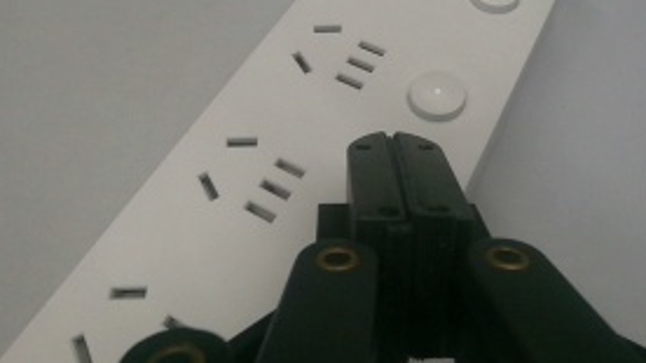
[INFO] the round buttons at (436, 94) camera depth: 13 cm
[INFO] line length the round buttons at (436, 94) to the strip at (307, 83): 3 cm
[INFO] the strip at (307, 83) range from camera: 14 cm
